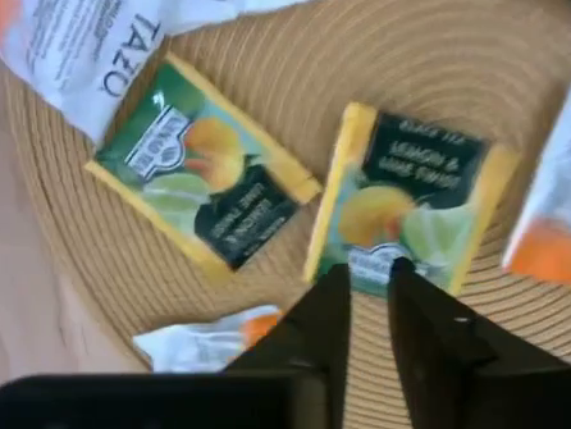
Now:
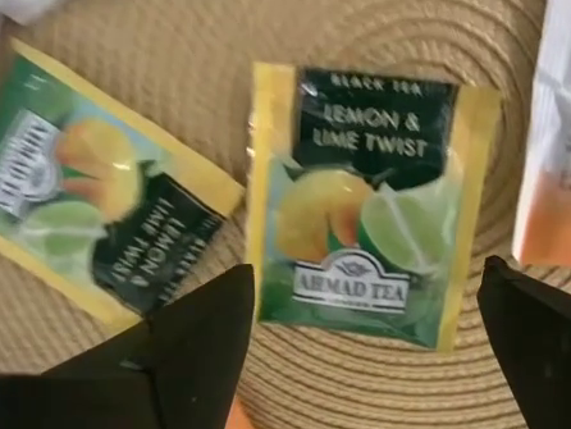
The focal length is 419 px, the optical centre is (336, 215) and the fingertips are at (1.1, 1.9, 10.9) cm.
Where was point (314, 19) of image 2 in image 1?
[396, 75]
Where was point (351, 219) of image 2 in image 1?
[396, 223]
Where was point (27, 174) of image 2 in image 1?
[160, 150]
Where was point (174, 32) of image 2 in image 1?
[288, 62]
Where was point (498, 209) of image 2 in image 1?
[498, 232]
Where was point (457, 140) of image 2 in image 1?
[482, 181]
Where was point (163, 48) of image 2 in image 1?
[277, 72]
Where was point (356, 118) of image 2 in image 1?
[415, 153]
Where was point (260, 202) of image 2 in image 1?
[331, 200]
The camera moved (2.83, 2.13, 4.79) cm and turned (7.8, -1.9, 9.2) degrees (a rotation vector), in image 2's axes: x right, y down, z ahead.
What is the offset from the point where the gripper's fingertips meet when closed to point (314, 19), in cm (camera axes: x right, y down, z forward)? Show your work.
Same point in image 1: (396, 75)
Lens distortion: small
Without the rotation = (396, 75) rotated by (-7.8, 1.9, -9.2) degrees = (390, 127)
Disparity in y = 127 - 19 = 108 px
Pixels from centre = 127 - 215 = -88 px
Depth = (focal length * move down - pixels from centre * move ahead) / disparity = (419 * 2.13 - (-88) * 4.79) / 108 = (892.47 - (-421.52)) / 108 = 1313.99 / 108 = 12.2 cm
Right of the camera = (x - centre x) * depth / focal length = (314 - 336) * 12.2 / 419 = -0.6 cm
Down from the camera = (y - centre y) * depth / focal length = (19 - 215) * 12.2 / 419 = -5.7 cm
Offset = (right, down, depth) - fingertips = (-0.6, -5.7, 12.2) - (1.1, 1.9, 10.9) = (-1.7, -7.6, 1.3) cm
Would closing now pinch that exact spot? no
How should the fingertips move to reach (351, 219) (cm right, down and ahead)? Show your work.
Same point in image 1: (396, 223)
Lens distortion: small
Without the rotation = (396, 223) rotated by (-7.8, 1.9, -9.2) degrees = (416, 269)
Disparity in x = 416 - 351 = 65 px
Pixels from centre = 416 - 336 = 80 px
Depth = (focal length * move right - pixels from centre * move ahead) / disparity = (419 * 2.83 - 80 * 4.79) / 65 = (1185.77 - 383.2) / 65 = 802.57 / 65 = 12.3 cm
Right of the camera = (x - centre x) * depth / focal length = (351 - 336) * 12.3 / 419 = 0.4 cm
Down from the camera = (y - centre y) * depth / focal length = (219 - 215) * 12.3 / 419 = 0.1 cm
Offset = (right, down, depth) - fingertips = (0.4, 0.1, 12.3) - (1.1, 1.9, 10.9) = (-0.7, -1.8, 1.4) cm
Would closing now pinch that exact spot? no
